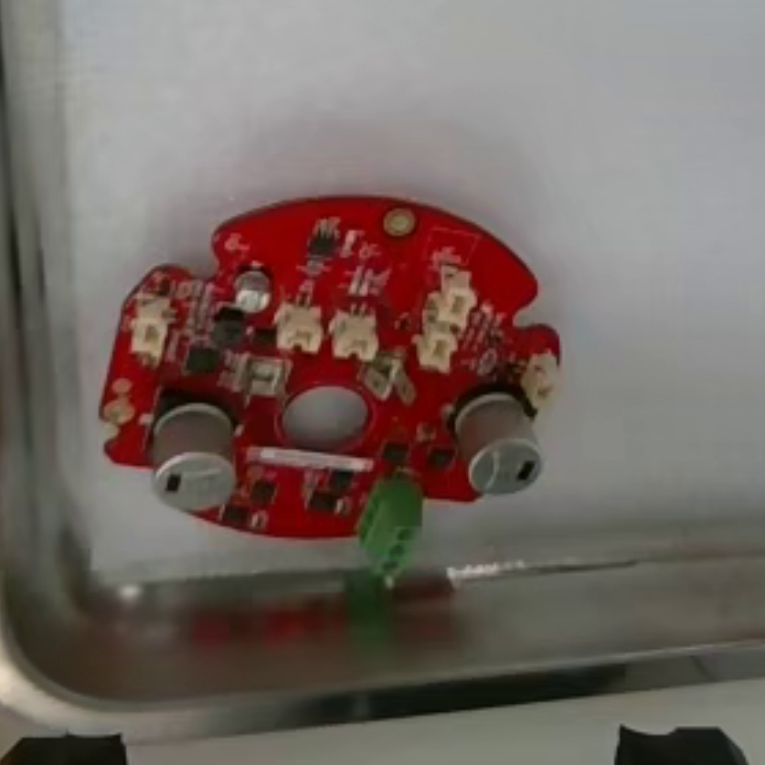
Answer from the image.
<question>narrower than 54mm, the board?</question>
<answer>No.</answer>
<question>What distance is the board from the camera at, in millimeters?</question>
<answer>Approx. 219mm.</answer>
